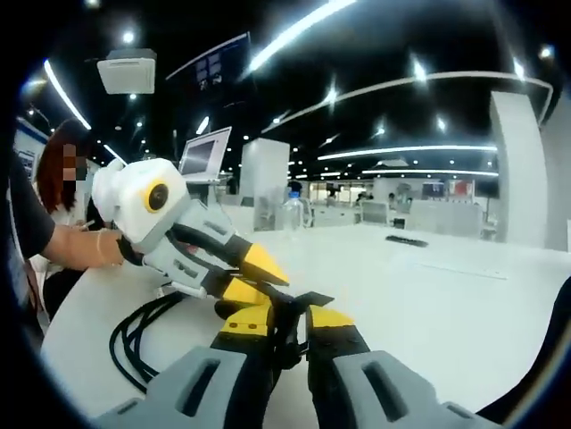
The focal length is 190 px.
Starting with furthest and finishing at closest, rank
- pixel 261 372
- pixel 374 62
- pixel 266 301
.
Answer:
pixel 374 62, pixel 266 301, pixel 261 372

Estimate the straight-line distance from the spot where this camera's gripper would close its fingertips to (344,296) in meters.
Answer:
0.116

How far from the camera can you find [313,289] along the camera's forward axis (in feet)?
0.792

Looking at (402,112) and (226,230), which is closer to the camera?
(226,230)

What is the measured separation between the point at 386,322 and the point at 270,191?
453.6cm

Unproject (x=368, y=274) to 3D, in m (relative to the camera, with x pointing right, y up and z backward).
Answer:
(0.122, -0.101, -0.294)

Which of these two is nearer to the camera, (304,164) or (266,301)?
(266,301)

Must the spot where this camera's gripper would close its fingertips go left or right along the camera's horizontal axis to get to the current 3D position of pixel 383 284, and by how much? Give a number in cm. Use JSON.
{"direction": "right", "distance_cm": 12.0}

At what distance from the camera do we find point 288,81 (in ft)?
8.613

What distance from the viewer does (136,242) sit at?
0.114m

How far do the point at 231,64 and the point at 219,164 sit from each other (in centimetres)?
45.8

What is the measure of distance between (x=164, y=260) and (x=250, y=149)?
5.083m

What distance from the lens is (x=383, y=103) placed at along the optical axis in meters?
2.939

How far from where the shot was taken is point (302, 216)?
55.9 cm

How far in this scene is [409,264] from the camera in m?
0.338

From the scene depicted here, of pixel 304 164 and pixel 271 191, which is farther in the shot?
pixel 304 164

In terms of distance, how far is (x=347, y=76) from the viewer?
2307 millimetres

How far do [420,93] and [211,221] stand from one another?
12.280ft

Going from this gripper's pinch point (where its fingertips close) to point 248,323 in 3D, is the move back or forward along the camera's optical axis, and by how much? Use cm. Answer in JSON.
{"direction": "back", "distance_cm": 4.8}

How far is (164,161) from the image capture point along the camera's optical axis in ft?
0.407

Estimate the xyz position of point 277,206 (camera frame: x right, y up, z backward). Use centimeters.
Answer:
(-42.8, 20.6, -424.8)

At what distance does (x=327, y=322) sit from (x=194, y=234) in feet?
0.464

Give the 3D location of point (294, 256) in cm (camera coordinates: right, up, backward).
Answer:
(-0.2, -8.8, -39.1)

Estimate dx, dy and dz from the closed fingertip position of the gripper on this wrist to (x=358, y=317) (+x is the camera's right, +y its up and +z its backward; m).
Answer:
(0.054, -0.053, -0.043)

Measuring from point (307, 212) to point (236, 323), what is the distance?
3250 millimetres

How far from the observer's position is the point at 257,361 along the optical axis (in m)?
0.052

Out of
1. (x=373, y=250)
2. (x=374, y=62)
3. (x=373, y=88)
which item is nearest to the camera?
(x=373, y=250)
